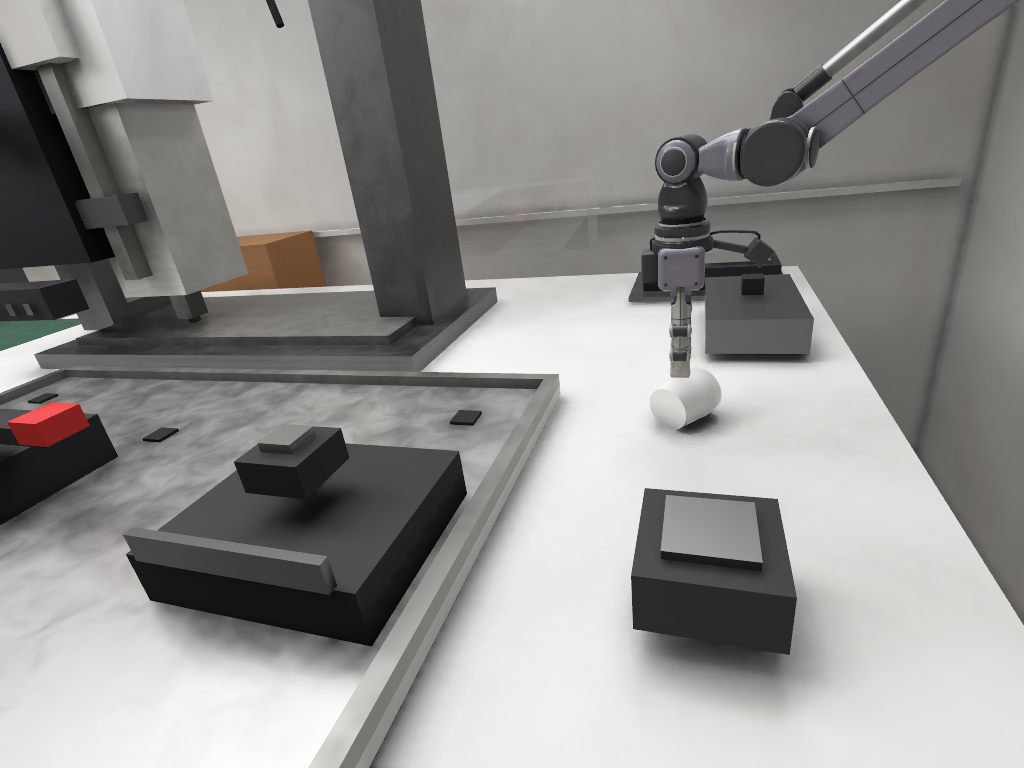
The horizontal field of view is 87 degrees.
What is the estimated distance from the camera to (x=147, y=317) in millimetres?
1505

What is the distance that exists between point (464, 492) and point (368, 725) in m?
0.273

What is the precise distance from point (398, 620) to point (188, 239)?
117.7 cm

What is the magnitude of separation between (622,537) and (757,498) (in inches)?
5.86

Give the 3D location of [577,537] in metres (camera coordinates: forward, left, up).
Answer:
(0.566, -0.069, -0.161)

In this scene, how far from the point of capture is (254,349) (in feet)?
3.860

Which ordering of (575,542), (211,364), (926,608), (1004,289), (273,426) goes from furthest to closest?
(1004,289) > (211,364) > (273,426) > (575,542) > (926,608)

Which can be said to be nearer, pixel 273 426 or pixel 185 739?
pixel 185 739

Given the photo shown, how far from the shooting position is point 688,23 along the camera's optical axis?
158.9 centimetres

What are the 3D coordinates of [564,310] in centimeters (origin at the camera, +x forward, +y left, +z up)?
(130.0, -12.6, 17.7)

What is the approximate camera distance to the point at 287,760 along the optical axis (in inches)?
14.43

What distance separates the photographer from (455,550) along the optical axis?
1.677 ft

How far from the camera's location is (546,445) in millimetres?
742

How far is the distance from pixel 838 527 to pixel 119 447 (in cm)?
99.1

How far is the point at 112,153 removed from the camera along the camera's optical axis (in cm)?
115.0

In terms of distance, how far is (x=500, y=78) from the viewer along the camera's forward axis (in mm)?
1805

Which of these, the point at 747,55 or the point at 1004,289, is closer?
the point at 1004,289

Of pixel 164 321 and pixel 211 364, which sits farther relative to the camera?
pixel 164 321

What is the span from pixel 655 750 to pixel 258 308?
1.401 m

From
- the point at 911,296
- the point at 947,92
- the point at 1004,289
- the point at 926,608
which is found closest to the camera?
the point at 926,608

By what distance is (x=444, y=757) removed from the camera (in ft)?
1.239

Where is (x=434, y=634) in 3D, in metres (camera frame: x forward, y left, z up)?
(0.463, 0.066, -0.215)

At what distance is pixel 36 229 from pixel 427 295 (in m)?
0.906
